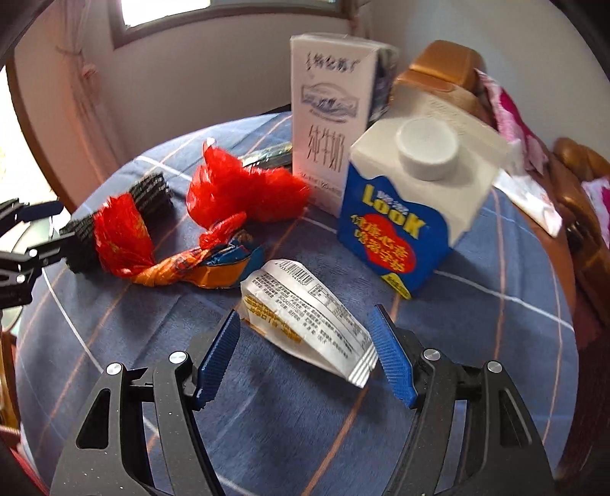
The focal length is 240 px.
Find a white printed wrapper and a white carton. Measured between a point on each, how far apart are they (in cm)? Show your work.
White printed wrapper: pixel (286, 305), depth: about 12.0 cm
White carton: pixel (342, 76), depth: about 10.1 cm
Difference in the image plane: about 12.6 cm
Depth difference = 12.0 - 10.1 = 1.9 cm
Straight-line distance = sqrt(difference in the image plane^2 + depth difference^2) = sqrt(12.6^2 + 1.9^2) = 12.7 cm
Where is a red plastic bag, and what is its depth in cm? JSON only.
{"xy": [223, 190], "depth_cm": 14.1}
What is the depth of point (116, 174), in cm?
22.1
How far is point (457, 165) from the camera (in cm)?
8.5
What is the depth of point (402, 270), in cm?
13.6
